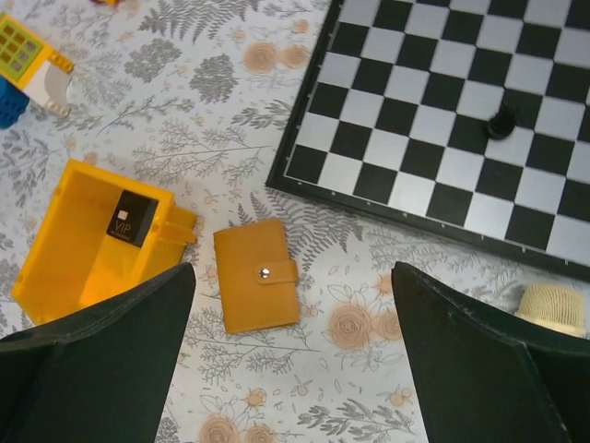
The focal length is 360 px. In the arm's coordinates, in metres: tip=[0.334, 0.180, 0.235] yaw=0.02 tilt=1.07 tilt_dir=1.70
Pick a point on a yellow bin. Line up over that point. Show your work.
Yellow bin: at (76, 267)
Spot straight below the gripper: (335, 286)
Offset right in the picture: about -0.277 m
Offset up in the picture: about 0.020 m
Picture right, in the arm's axes = (cos(yaw), sin(yaw)) = (cos(0.02), sin(0.02)) = (1.000, 0.020)
Picture up, in the arm's axes = (-sin(yaw), cos(yaw)) = (-0.020, 1.000)
Move = offset right * picture right + offset up * picture up = -0.277 * (1.000, 0.020) + 0.020 * (-0.020, 1.000) = (-0.277, 0.014) m
Target = tip + move = (0.334, 0.180) + (-0.277, 0.014) = (0.057, 0.194) m
Distance to move = sqrt((-0.277)^2 + 0.014^2) = 0.277 m
Lined up before moving (within 0.02 m)? 0.277 >= 0.02, so no
